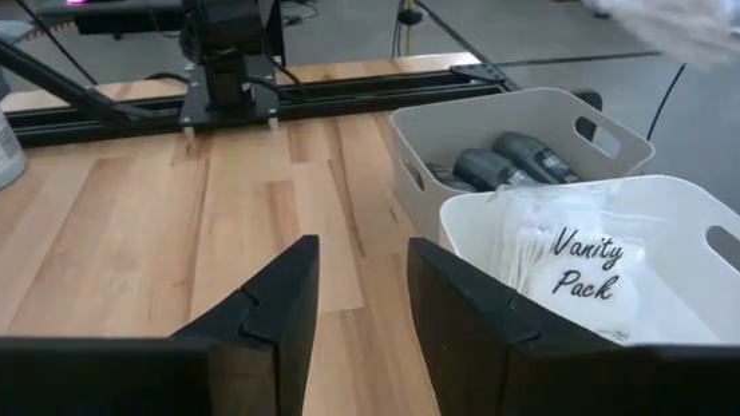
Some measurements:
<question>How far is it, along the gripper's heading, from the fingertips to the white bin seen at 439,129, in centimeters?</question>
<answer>32.4cm</answer>
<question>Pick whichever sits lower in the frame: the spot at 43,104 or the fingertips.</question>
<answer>the fingertips</answer>
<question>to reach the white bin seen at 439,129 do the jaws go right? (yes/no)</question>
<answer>yes</answer>
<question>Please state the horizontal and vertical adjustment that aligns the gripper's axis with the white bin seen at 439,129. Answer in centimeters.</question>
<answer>right by 9.7cm; down by 5.0cm</answer>
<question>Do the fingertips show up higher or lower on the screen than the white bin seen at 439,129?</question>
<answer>lower</answer>
